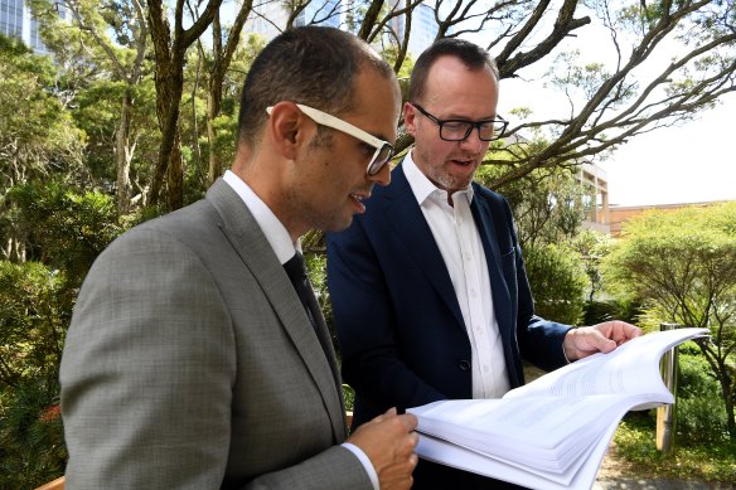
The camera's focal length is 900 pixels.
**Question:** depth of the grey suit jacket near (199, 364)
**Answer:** 1.10 m.

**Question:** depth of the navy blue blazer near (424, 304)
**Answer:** 1.64 m.

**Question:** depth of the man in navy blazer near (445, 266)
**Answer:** 1.68 m.

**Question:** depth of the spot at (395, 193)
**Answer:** 1.74 m.

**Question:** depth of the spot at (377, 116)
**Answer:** 1.34 m.

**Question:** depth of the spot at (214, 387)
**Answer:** 1.10 m.

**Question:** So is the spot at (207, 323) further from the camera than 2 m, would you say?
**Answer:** No.

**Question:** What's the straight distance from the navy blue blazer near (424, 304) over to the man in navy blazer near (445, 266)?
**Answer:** 0.09 m.

